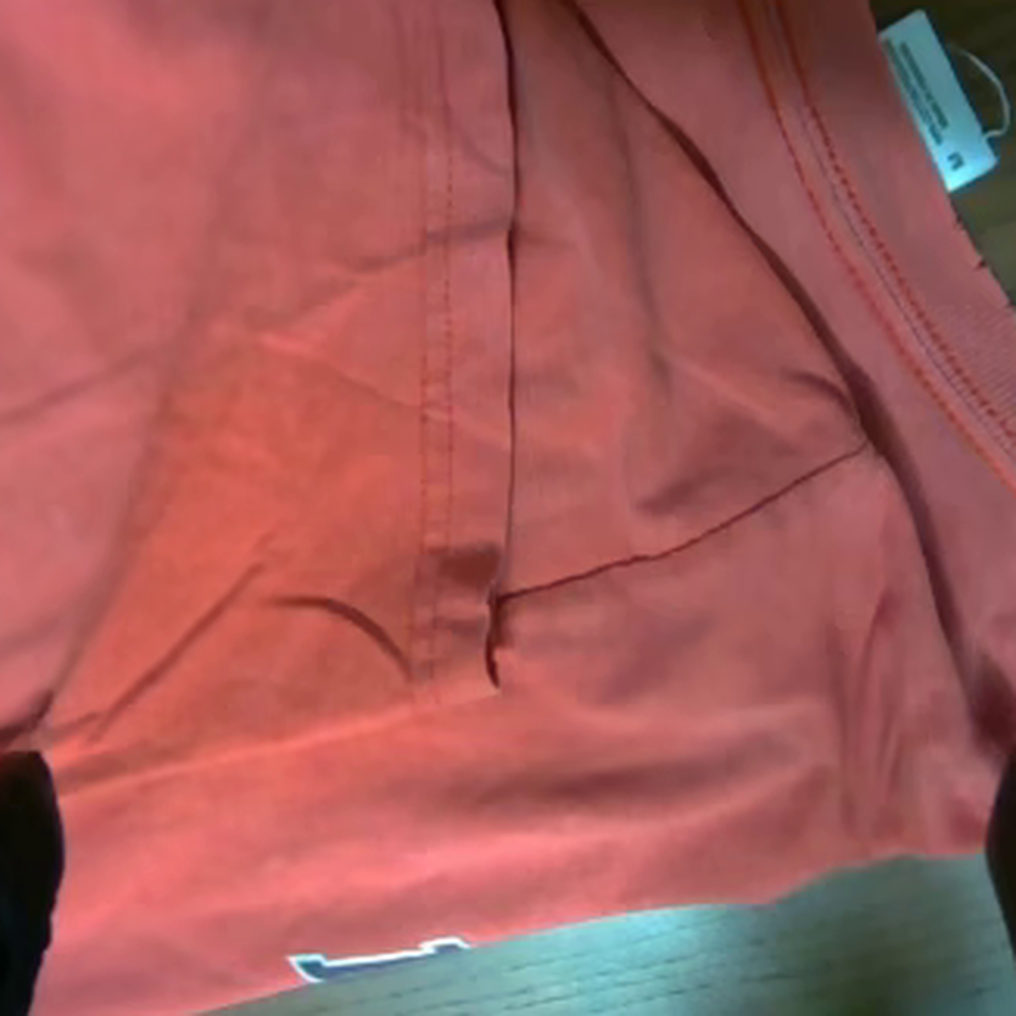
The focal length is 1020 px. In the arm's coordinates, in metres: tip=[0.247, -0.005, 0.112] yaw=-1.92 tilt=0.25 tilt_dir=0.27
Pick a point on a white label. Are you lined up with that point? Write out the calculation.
White label: pixel (924, 76)
Spot straight below the gripper: (607, 497)
Gap right in the picture ≈ 0.057 m
Gap up in the picture ≈ 0.083 m
Picture right, in the arm's axes = (cos(yaw), sin(yaw)) = (cos(-1.92), sin(-1.92)) = (-0.342, -0.940)
Picture up, in the arm's axes = (-sin(yaw), cos(yaw)) = (0.940, -0.342)
Move = gap right · picture right + gap up · picture up = 0.057 · (-0.342, -0.940) + 0.083 · (0.940, -0.342) = (0.059, -0.082) m
Goal = tip + move = (0.247, -0.005) + (0.059, -0.082) = (0.306, -0.087) m
Length of the move = √(0.059² + (-0.082)²) = 0.101 m
Lined up (within 0.02 m)? 0.101 ≥ 0.02, so no
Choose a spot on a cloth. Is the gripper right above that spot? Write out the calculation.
Cloth: pixel (294, 375)
Spot straight below the gripper: (607, 497)
Gap right in the picture ≈ -0.069 m
Gap up in the picture ≈ 0.025 m
Picture right, in the arm's axes = (cos(yaw), sin(yaw)) = (cos(-1.92), sin(-1.92)) = (-0.342, -0.940)
Picture up, in the arm's axes = (-sin(yaw), cos(yaw)) = (0.940, -0.342)
Move = gap right · picture right + gap up · picture up = -0.069 · (-0.342, -0.940) + 0.025 · (0.940, -0.342) = (0.047, 0.056) m
Goal = tip + move = (0.247, -0.005) + (0.047, 0.056) = (0.294, 0.051) m
Length of the move = √(0.047² + 0.056²) = 0.073 m
Lined up (within 0.02 m)? 0.073 ≥ 0.02, so no
